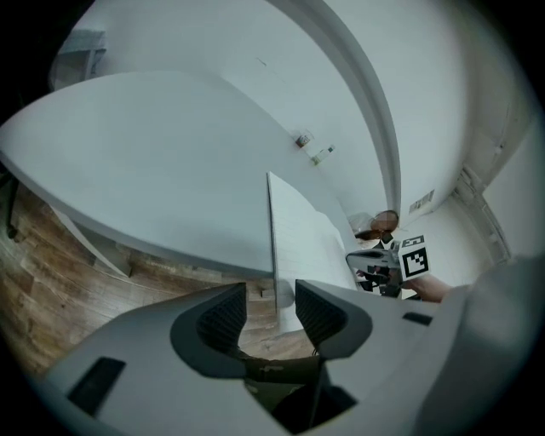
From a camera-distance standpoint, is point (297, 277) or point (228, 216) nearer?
point (228, 216)

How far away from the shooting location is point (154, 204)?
6.6cm

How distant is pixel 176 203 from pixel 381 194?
2.109m

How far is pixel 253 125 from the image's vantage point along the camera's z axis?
0.995 ft

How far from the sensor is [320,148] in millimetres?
951

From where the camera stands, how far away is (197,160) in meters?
0.111

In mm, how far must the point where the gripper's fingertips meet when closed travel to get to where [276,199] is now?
103

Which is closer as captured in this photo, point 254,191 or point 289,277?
point 289,277

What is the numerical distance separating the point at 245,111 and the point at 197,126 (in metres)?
0.311

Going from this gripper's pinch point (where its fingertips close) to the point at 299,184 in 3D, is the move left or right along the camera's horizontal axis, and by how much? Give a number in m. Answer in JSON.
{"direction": "right", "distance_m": 0.060}

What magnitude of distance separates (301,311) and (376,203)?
216.1cm

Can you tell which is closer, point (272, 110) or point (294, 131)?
point (272, 110)

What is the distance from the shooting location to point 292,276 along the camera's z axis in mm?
131

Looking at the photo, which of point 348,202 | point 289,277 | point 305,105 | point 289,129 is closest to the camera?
point 289,277

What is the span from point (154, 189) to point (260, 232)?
0.316ft

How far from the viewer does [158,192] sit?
0.235 feet

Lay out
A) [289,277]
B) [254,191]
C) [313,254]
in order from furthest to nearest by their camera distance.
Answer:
[313,254] → [254,191] → [289,277]

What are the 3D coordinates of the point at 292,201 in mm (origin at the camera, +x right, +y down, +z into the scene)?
(35, -30, 212)

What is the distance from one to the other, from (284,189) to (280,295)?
6.34 inches

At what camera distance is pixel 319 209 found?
1.081ft

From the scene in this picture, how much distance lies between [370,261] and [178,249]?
0.344 metres

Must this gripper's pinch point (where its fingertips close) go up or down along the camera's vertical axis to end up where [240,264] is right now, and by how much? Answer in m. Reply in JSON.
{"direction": "up", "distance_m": 0.019}

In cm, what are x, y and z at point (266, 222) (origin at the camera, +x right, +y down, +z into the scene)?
(-0.5, 0.4, 14.3)

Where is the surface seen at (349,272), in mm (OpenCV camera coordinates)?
(191, 130, 275)

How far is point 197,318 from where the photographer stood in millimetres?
54

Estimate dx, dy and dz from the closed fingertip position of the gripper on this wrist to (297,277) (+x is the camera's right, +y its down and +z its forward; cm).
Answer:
(2.1, 1.1, 2.5)

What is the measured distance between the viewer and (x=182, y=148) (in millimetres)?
102
